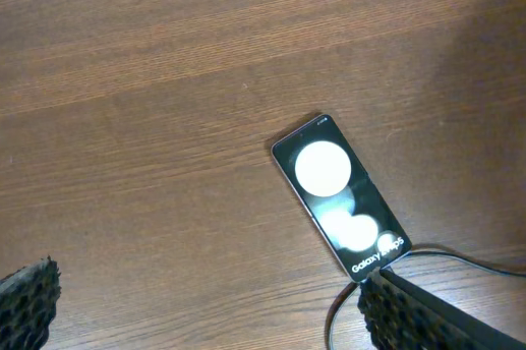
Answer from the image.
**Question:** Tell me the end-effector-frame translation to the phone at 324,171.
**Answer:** Right by 10.8 cm, down by 7.9 cm and forward by 22.9 cm

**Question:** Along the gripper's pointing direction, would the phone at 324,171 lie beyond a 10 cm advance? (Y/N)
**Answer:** Y

